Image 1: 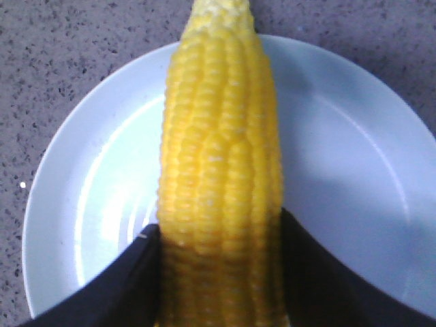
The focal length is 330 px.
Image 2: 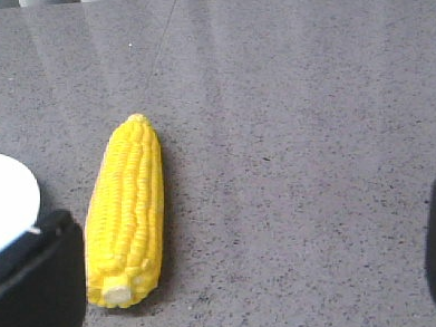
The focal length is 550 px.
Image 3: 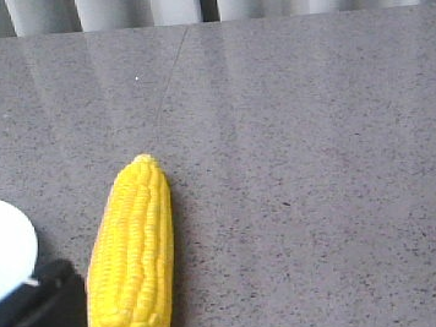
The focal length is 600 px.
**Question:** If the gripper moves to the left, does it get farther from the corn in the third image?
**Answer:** no

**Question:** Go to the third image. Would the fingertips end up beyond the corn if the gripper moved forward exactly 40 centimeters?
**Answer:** yes

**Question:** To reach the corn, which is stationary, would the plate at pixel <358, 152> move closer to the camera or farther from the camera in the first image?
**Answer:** closer

